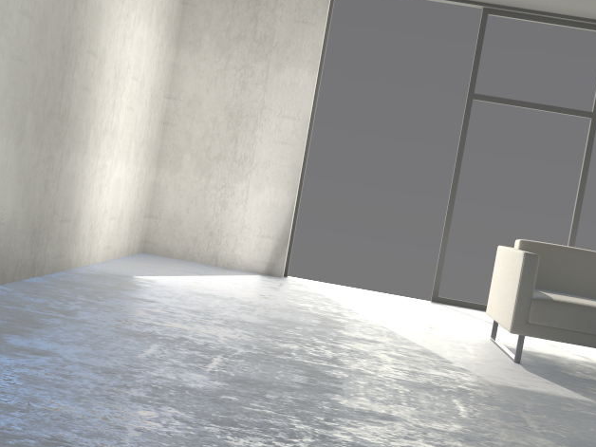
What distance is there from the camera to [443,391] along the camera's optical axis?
135 inches

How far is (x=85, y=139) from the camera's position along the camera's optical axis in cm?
509

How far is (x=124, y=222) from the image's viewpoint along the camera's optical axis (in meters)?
6.32

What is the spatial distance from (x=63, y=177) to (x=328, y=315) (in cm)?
177

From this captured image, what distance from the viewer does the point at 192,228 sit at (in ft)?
22.9

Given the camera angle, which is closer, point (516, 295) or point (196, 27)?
point (516, 295)

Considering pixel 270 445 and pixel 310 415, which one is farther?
pixel 310 415

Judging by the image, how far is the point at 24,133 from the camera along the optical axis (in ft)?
13.6

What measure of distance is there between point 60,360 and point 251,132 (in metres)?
4.30

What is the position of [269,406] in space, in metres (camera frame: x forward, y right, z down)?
(2.70, -0.09, 0.59)

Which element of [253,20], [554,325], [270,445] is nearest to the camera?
[270,445]

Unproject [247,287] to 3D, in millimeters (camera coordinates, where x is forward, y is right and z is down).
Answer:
(5868, -355, 444)

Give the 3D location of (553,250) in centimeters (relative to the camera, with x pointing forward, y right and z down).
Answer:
(506, 153, 16)

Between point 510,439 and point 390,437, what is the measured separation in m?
0.49

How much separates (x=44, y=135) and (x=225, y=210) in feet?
8.83

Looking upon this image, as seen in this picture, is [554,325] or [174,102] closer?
[554,325]

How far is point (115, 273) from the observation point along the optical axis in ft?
17.6

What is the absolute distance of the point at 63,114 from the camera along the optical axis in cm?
463

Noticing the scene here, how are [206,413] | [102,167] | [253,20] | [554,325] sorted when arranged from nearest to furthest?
[206,413] < [554,325] < [102,167] < [253,20]

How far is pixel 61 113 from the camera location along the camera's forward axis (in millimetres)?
4599

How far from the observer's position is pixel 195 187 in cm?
698

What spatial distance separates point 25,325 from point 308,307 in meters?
2.36

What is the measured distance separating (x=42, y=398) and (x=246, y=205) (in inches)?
183
